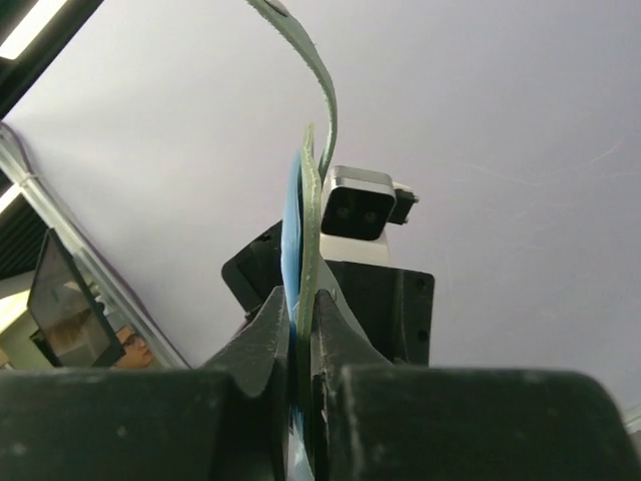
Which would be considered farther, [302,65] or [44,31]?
[44,31]

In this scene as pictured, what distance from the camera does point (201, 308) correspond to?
2.363 feet

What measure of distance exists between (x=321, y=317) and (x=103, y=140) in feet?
2.27

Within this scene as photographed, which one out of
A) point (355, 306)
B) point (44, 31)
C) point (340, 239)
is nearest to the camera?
point (355, 306)

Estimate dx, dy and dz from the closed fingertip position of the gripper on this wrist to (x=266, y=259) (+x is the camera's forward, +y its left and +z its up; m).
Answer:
(0.185, 0.034, 0.006)

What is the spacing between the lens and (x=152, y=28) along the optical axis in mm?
634

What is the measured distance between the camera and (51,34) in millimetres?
2139

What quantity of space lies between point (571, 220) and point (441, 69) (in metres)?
0.28

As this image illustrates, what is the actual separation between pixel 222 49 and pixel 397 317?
0.52 m

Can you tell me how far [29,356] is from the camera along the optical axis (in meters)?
3.84

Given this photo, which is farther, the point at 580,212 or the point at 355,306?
the point at 580,212

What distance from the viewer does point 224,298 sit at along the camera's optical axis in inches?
27.91

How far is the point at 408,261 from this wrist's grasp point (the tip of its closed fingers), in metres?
0.53

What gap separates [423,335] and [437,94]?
1.460ft

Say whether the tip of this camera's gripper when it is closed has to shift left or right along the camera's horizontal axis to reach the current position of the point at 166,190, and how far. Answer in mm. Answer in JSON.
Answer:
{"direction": "left", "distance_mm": 239}

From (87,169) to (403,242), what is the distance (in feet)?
1.71

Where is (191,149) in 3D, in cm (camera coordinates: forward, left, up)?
(66.6, 19.9, 14.0)

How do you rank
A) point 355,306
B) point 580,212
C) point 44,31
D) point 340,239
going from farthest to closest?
point 44,31, point 580,212, point 340,239, point 355,306

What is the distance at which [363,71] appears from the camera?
60.8 cm

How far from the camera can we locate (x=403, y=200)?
10.89 inches

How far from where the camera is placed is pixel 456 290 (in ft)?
2.14

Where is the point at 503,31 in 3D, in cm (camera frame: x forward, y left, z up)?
(57.4, -23.9, 27.4)

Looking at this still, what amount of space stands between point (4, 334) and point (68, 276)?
13.684 feet

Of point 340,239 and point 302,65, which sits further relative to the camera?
point 302,65

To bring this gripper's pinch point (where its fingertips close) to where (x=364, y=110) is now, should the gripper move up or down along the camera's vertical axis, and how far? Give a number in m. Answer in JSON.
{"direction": "up", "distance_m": 0.204}

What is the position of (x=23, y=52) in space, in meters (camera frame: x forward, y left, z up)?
(2.095, 1.473, 0.932)

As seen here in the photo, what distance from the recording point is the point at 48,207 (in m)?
0.70
